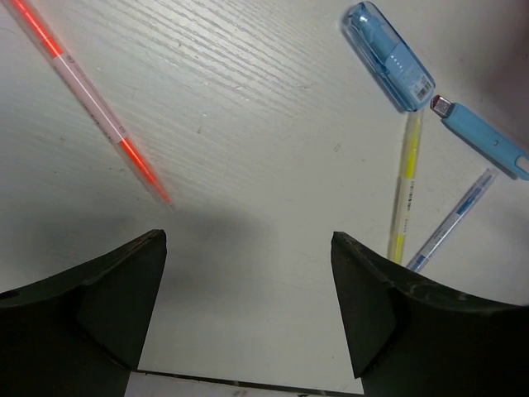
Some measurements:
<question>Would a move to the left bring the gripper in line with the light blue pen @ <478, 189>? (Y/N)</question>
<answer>N.</answer>
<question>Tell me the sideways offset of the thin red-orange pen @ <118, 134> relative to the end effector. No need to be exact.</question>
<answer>Left by 7 cm.</answer>
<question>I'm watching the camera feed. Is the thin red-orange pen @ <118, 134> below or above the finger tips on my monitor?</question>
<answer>Above.</answer>
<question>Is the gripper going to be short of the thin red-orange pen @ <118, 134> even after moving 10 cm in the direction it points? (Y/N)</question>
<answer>N.</answer>
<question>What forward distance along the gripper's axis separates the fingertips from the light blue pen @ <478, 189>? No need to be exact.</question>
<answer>11 cm.</answer>
